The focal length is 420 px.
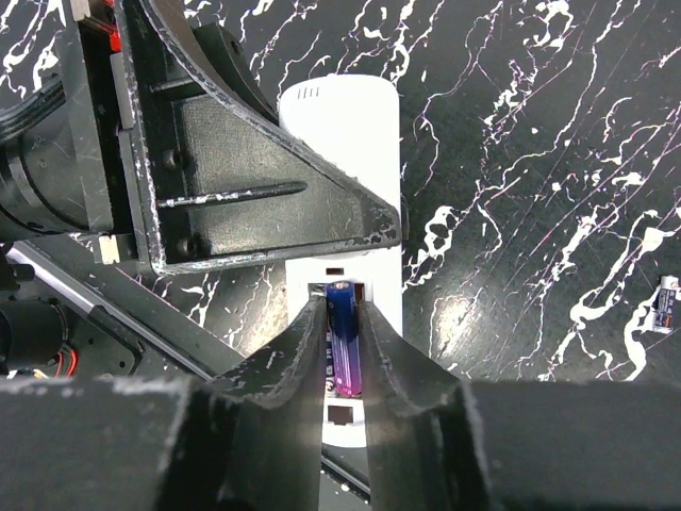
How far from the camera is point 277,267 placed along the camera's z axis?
1.216 feet

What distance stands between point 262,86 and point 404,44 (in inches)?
5.23

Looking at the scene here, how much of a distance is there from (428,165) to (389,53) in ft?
0.346

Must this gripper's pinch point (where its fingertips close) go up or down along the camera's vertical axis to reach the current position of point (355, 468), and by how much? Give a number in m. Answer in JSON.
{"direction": "down", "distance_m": 0.159}

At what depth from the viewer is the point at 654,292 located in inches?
12.31

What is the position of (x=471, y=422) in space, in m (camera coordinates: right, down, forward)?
(0.012, 0.016, 0.041)

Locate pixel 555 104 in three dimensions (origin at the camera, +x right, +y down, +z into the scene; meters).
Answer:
(0.170, -0.125, 0.333)

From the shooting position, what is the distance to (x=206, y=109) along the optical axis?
0.144 m

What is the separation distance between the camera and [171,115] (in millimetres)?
145

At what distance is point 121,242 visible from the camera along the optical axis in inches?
5.29

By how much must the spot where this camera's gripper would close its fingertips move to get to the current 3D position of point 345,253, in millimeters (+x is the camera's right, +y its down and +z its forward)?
(2, -22, 0)

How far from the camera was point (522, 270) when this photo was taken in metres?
0.332

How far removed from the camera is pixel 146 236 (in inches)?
5.34

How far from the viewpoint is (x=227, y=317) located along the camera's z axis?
37.7cm

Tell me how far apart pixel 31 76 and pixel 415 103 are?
40.2 centimetres

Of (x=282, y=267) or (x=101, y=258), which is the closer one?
(x=101, y=258)

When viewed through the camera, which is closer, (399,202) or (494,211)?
(399,202)

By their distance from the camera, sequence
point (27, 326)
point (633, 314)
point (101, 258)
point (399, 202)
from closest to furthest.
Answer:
point (101, 258) → point (399, 202) → point (633, 314) → point (27, 326)

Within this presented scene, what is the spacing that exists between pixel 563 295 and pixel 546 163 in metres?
0.106

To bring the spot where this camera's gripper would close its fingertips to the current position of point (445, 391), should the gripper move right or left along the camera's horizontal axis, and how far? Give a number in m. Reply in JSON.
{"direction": "right", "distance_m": 0.020}

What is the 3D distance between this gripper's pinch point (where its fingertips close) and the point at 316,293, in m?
0.013

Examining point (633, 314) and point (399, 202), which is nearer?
point (399, 202)

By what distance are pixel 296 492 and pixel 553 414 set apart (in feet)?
0.127

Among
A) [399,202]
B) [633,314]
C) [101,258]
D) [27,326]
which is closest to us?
[101,258]

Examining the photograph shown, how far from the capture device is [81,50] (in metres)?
0.133

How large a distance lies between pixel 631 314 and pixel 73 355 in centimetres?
48.7

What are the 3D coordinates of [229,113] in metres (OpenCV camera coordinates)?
(-0.040, -0.050, 0.142)
